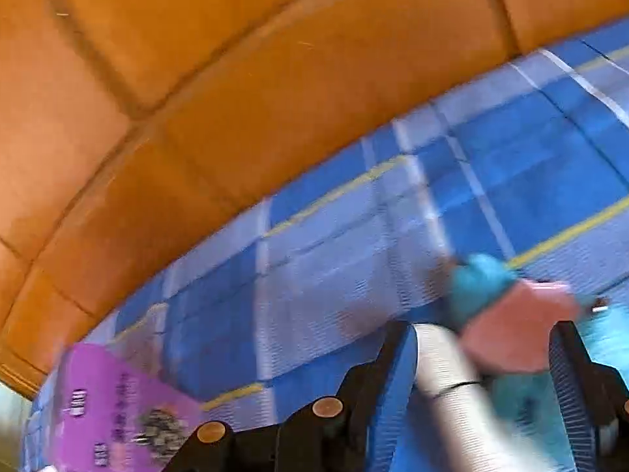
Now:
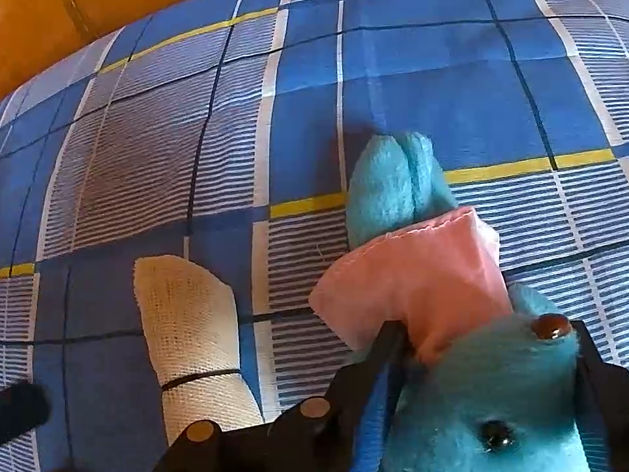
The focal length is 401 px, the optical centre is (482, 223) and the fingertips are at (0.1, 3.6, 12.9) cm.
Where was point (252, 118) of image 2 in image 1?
[428, 236]
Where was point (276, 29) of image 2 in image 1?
[412, 171]
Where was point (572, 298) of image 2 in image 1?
out of view
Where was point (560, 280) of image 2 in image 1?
out of view
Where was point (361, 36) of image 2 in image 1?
[479, 158]
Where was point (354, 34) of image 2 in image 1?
[474, 158]
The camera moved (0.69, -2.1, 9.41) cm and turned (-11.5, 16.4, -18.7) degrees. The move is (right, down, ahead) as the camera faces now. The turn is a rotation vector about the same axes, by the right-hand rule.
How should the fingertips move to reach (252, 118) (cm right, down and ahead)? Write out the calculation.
Same point in image 1: (428, 236)
Lens distortion: too large to triangulate
Estimated depth ≈ 18.3 cm
Right of the camera ≈ -12.2 cm
Down from the camera ≈ -5.6 cm
Offset = (right, down, depth) - fingertips = (-12.2, -5.6, 18.3) - (0.1, 3.6, 12.9) = (-12.3, -9.2, 5.4) cm
Between the fingers? no
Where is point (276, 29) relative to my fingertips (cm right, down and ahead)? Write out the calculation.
Same point in image 1: (412, 171)
Lens distortion: too large to triangulate
Estimated depth ≈ 21.5 cm
Right of the camera ≈ -13.5 cm
Down from the camera ≈ -12.7 cm
Offset = (right, down, depth) - fingertips = (-13.5, -12.7, 21.5) - (0.1, 3.6, 12.9) = (-13.6, -16.3, 8.6) cm
Between the fingers? no
